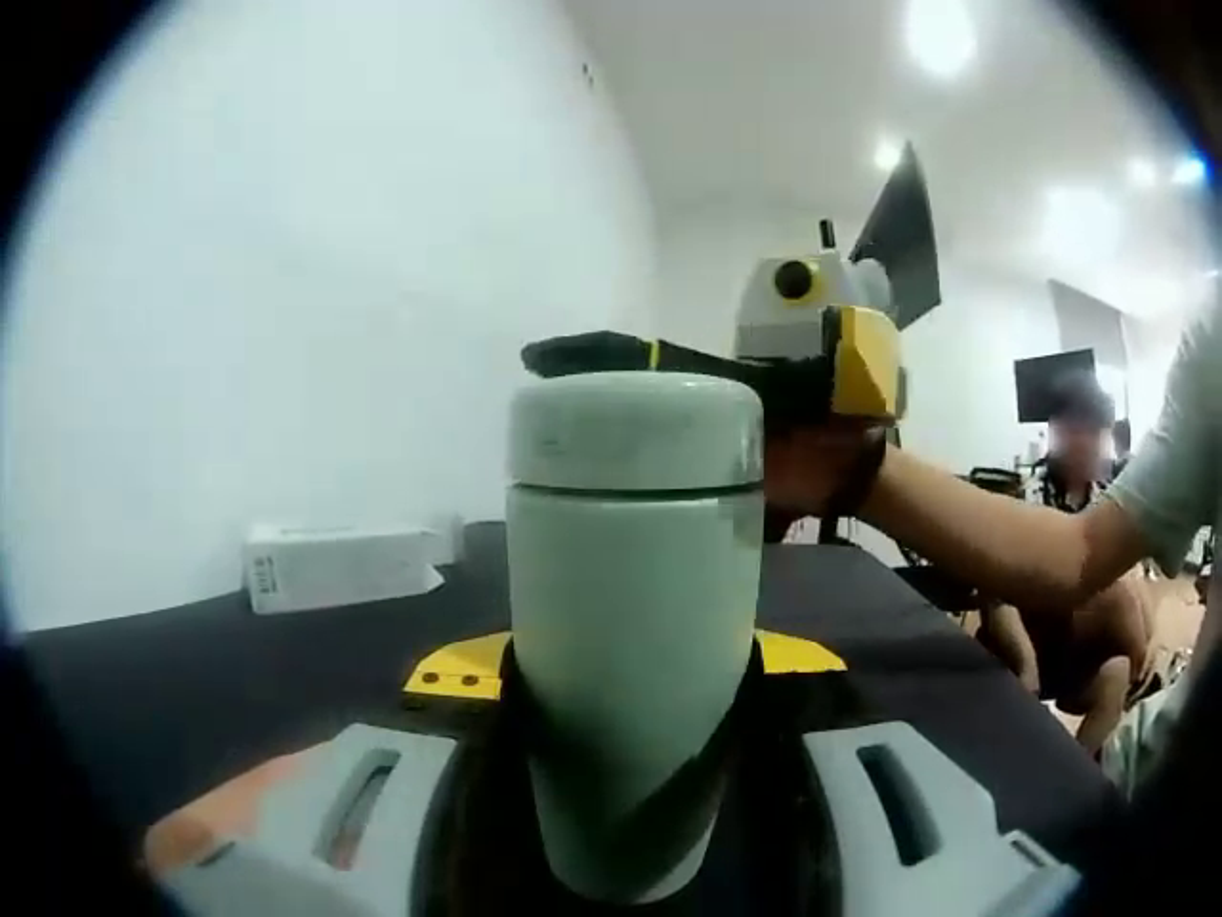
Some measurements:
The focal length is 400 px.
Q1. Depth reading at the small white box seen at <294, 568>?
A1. About 25.1 cm

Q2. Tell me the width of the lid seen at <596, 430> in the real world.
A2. About 2.0 cm

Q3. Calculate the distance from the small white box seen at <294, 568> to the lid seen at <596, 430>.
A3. About 34.2 cm

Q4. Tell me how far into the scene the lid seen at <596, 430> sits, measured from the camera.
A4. About 6.9 cm

